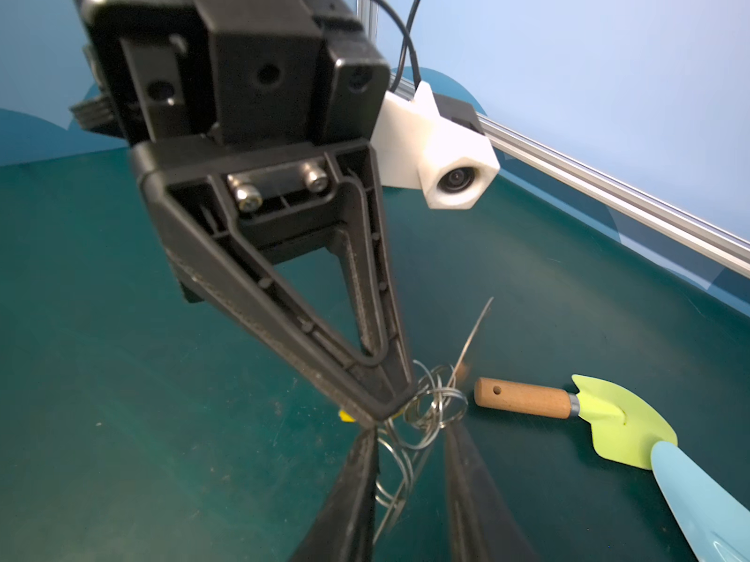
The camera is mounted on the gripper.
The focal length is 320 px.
Panning which way, left or right, would carry the yellow-green shovel at (628,426) out of view before it ever reaches the centre?
Answer:
left
If a pan meant to centre the yellow-green shovel at (628,426) went the wrong way, which edge of the view would the yellow-green shovel at (628,426) drift toward, left or right?
Answer:
right
